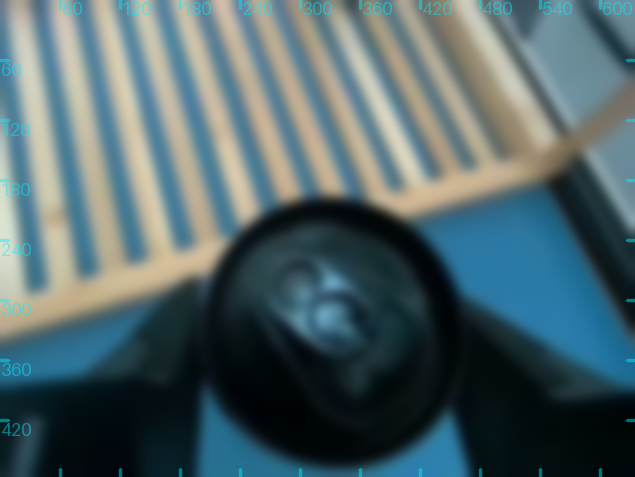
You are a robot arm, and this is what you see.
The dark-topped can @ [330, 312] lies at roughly four inches from the camera.
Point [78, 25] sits eleven inches from the camera.
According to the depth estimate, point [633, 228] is eleven inches from the camera.
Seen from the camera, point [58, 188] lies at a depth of ten inches.
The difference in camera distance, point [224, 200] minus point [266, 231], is six inches.
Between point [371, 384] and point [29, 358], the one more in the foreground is point [371, 384].
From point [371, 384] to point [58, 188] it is nine inches.
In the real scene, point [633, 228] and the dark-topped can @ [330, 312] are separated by ten inches, point to point.
